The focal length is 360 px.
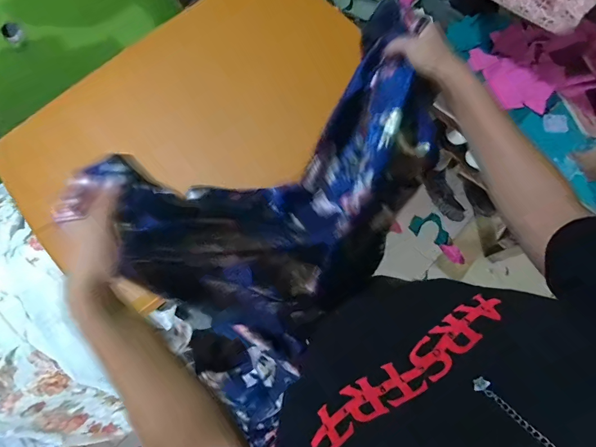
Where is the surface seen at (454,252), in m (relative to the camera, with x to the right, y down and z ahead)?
(0.592, 0.109, 1.319)

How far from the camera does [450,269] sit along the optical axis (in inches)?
52.22

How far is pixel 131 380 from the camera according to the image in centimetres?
33.6

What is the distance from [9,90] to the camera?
1.229m

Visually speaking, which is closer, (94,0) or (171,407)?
(171,407)

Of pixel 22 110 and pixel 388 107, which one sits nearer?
pixel 388 107

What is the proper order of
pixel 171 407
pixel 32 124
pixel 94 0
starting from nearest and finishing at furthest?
pixel 171 407 < pixel 32 124 < pixel 94 0

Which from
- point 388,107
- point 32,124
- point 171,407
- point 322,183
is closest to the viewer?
point 171,407

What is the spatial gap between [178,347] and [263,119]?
0.619m

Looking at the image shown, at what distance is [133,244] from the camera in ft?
1.210

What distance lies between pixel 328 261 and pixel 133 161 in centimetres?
28.6

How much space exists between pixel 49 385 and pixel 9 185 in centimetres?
39.4

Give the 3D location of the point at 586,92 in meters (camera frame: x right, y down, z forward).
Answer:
(0.656, -0.299, 0.782)

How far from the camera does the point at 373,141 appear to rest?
449 mm

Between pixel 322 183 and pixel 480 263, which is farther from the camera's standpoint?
pixel 480 263

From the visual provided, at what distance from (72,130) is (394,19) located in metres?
0.639

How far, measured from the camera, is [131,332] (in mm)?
354

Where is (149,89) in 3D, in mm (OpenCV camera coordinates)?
(-330, -301, 814)

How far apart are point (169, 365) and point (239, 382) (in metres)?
0.835

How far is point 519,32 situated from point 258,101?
2.028 ft

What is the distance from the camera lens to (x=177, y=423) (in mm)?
346

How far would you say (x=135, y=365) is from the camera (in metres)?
0.344

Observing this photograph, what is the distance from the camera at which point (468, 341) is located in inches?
9.14
